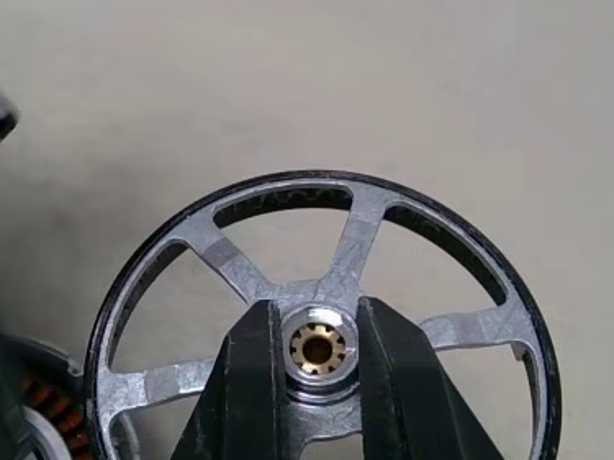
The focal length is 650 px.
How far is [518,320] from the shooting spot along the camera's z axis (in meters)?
0.10

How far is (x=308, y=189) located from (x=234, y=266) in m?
0.02

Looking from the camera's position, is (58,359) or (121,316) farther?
(58,359)

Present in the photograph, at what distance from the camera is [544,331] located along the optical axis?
0.10 m

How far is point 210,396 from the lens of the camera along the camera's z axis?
0.257 feet

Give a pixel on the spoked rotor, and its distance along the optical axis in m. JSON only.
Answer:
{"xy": [323, 359], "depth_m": 0.098}

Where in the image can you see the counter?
(418, 48)

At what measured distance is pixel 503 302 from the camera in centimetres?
10.7

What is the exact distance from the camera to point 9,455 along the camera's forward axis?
0.12m

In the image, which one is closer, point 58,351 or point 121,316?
point 121,316

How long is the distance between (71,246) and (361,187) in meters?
0.13

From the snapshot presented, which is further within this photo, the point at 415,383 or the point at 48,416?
the point at 48,416

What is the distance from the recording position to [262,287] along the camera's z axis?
10.2cm

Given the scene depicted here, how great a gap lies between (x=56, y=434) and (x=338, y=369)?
3.50 inches

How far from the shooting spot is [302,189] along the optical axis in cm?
11.2

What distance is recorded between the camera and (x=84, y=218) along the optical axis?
21.5 cm

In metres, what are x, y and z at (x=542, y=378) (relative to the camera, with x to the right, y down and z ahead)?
(0.035, 0.022, 0.100)

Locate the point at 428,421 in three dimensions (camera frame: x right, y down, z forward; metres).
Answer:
(0.013, 0.021, 0.074)

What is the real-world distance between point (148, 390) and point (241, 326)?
21mm
